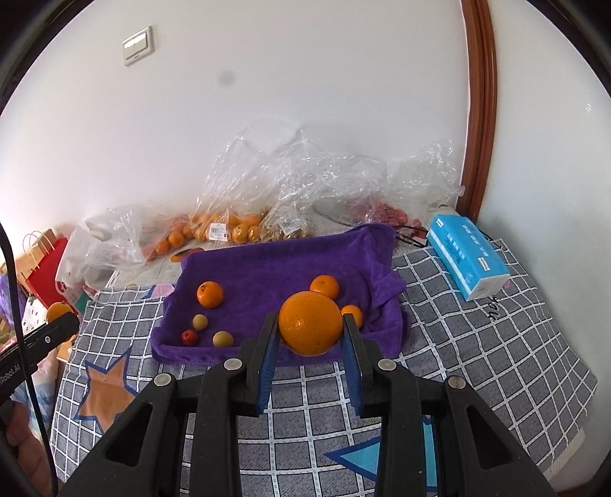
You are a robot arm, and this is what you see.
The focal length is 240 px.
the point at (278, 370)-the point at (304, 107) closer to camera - the point at (278, 370)
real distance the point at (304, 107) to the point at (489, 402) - 0.589 m
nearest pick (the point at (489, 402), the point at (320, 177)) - the point at (489, 402)
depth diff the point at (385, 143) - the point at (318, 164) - 0.112 m
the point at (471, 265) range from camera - 0.290 m
